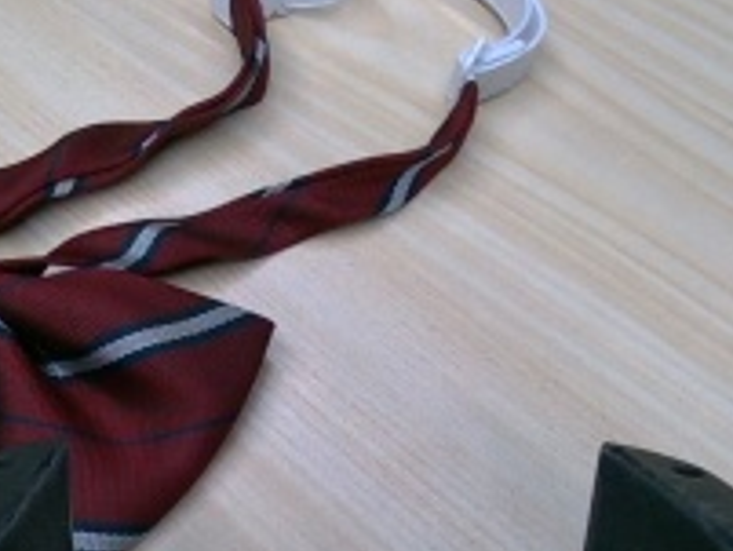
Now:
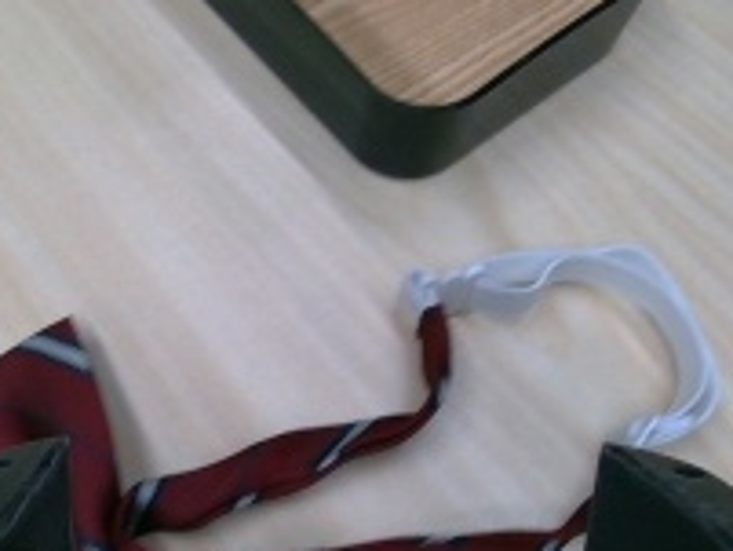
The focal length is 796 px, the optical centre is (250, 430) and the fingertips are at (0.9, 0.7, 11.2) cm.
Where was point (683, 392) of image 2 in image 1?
[510, 31]
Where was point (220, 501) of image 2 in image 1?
[34, 189]
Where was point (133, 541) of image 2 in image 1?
out of view
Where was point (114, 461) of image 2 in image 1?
out of view
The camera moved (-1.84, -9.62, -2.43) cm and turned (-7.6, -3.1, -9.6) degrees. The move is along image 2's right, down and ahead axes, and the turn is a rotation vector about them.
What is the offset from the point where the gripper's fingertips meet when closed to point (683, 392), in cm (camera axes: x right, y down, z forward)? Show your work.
In image 1: (510, 31)
Lens distortion: small
Without the rotation = (510, 31) rotated by (7.6, 3.1, 9.6) degrees = (660, -62)
Parallax in y = -62 - 392 = -454 px
Pixels from centre = -62 - 430 = -492 px
Depth = (focal length · move down - pixels from centre · move ahead) / parallax = (796 · (-9.62) - (-492) · (-2.43)) / (-454) = (-7657.52 - 1195.56) / (-454) = -8853.08 / (-454) = 19.5 cm
Right of the camera = (x - centre x) · depth / focal length = (683 - 250) · 19.5 / 796 = 10.6 cm
Down from the camera = (y - centre y) · depth / focal length = (392 - 430) · 19.5 / 796 = -0.9 cm
Offset = (right, down, depth) - fingertips = (10.6, -0.9, 19.5) - (0.9, 0.7, 11.2) = (9.7, -1.6, 8.3) cm
Between the fingers? no
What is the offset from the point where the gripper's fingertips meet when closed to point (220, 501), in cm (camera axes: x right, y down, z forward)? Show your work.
In image 1: (34, 189)
Lens distortion: small
Without the rotation = (34, 189) rotated by (7.6, 3.1, 9.6) degrees = (123, 41)
Parallax in y = 41 - 501 = -460 px
Pixels from centre = 41 - 430 = -389 px
Depth = (focal length · move down - pixels from centre · move ahead) / parallax = (796 · (-9.62) - (-389) · (-2.43)) / (-460) = (-7657.52 - 945.27) / (-460) = -8602.79 / (-460) = 18.7 cm
Right of the camera = (x - centre x) · depth / focal length = (220 - 250) · 18.7 / 796 = -0.7 cm
Down from the camera = (y - centre y) · depth / focal length = (501 - 430) · 18.7 / 796 = 1.7 cm
Offset = (right, down, depth) - fingertips = (-0.7, 1.7, 18.7) - (0.9, 0.7, 11.2) = (-1.6, 1.0, 7.5) cm
Between the fingers? no
